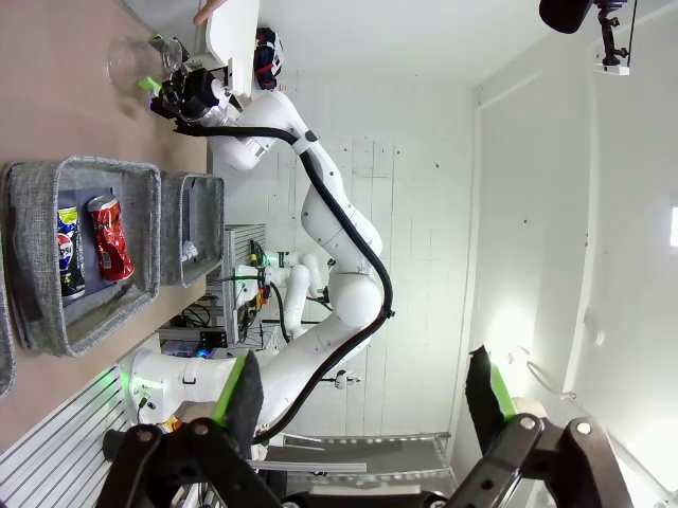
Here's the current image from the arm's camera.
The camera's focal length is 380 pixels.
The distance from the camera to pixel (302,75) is 10.7 ft.
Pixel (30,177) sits 1.0 ft from the camera.
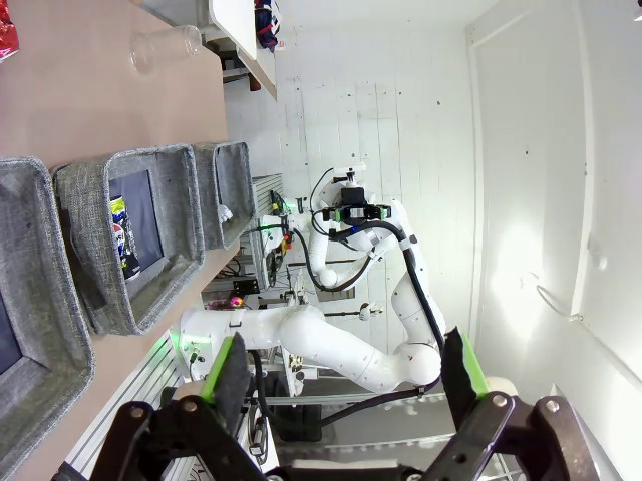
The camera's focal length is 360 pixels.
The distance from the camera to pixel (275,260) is 7.3 ft.
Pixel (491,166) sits 10.2 ft from the camera.
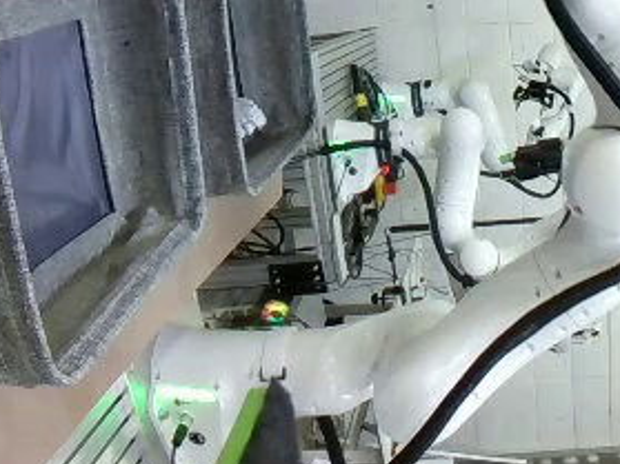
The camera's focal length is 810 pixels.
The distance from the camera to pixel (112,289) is 1.8 ft.
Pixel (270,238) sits 7.4 ft from the camera.
